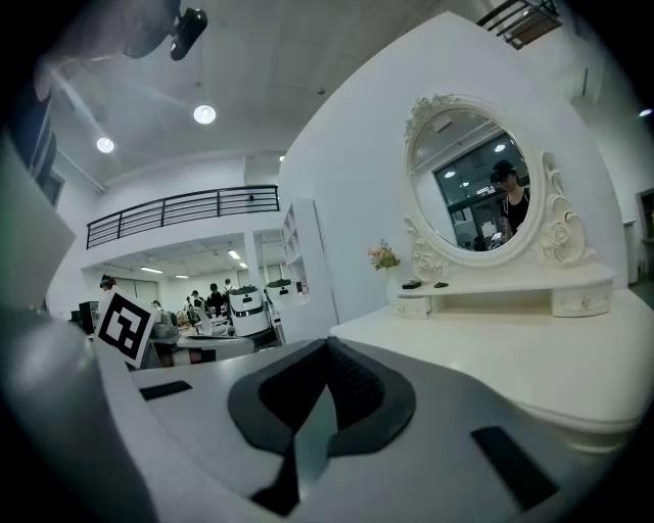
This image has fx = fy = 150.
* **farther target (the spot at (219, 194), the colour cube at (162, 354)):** no colour cube in view
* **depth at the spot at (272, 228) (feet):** 11.5
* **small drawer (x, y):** (413, 303)
